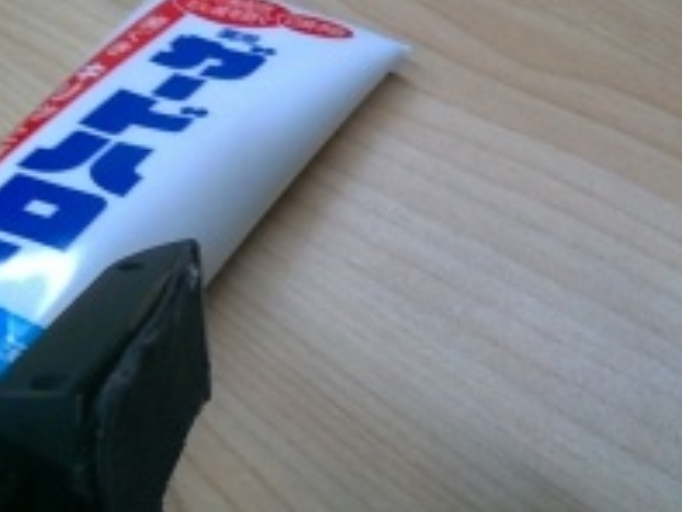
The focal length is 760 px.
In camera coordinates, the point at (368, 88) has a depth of 16.1 cm.
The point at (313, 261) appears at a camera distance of 15.3 cm.
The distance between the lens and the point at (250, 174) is 13.9 cm.
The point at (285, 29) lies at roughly 15.8 cm from the camera.
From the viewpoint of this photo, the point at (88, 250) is 11.9 cm away.
